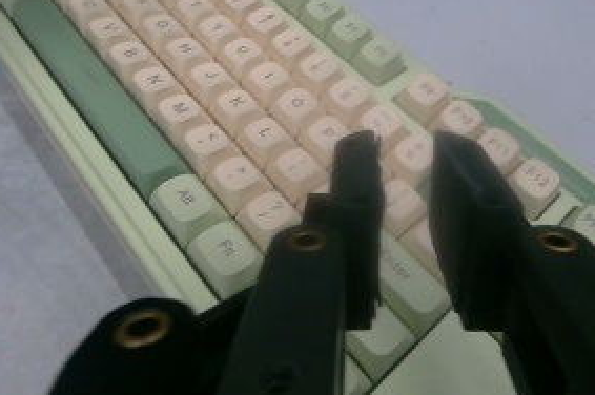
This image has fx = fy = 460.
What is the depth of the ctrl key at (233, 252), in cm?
13.7
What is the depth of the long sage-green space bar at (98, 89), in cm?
17.0
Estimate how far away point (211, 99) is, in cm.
18.1
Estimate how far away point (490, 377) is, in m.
0.14
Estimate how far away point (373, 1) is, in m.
0.29
